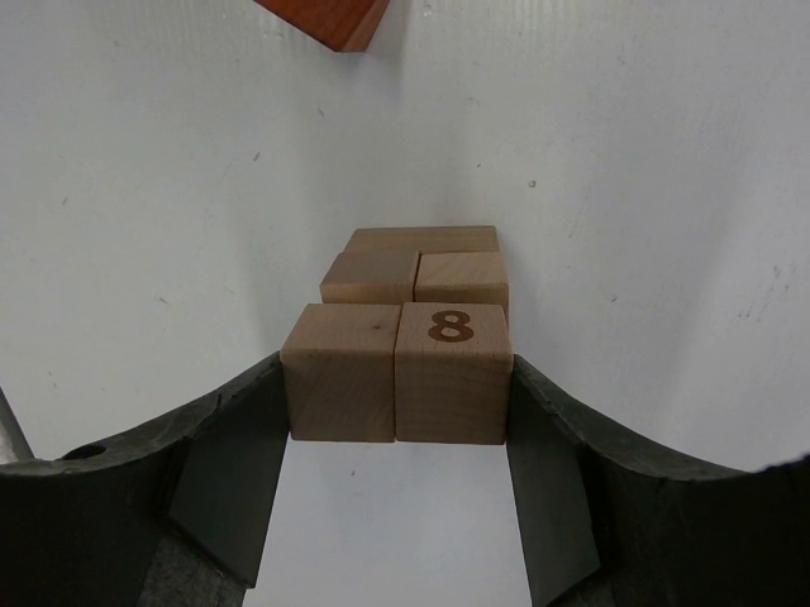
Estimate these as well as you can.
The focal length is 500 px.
Q1. Would the block at column 453, row 357 be too far away for the gripper fingertips to reach if they can move at most 6 centimeters in a straight line? (yes/no)
A1. No

Q2. so is the plain cube at column 381, row 277 within 6 centimeters of the fingertips in a straight line or what? (yes/no)
A2. Yes

